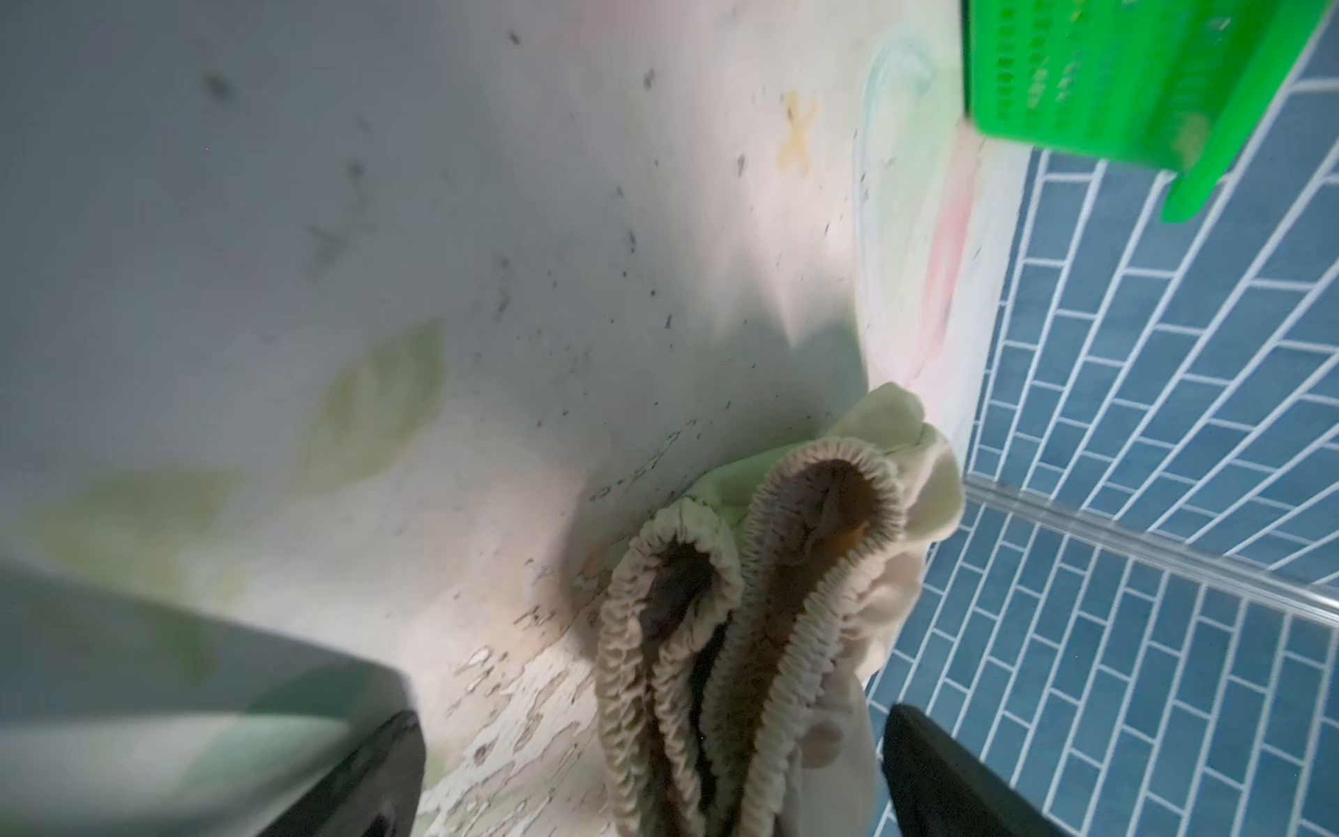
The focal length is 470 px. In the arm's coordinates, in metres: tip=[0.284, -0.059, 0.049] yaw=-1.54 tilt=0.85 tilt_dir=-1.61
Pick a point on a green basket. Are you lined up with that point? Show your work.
Green basket: at (1131, 78)
Where the gripper would land if it went straight down: (526, 614)
Gap right in the picture: about 0.237 m
Gap up in the picture: about 0.118 m
Picture right, in the arm's axes = (cos(yaw), sin(yaw)) = (cos(-1.54), sin(-1.54)) = (0.031, -1.000)
Picture up, in the arm's axes = (-sin(yaw), cos(yaw)) = (1.000, 0.031)
Move = gap right * picture right + gap up * picture up = 0.237 * (0.031, -1.000) + 0.118 * (1.000, 0.031) = (0.125, -0.233) m
New position = tip + move = (0.284, -0.059) + (0.125, -0.233) = (0.409, -0.292) m
Length of the move = sqrt(0.125^2 + (-0.233)^2) = 0.264 m
Lined up (within 0.02 m)? 0.264 >= 0.02, so no
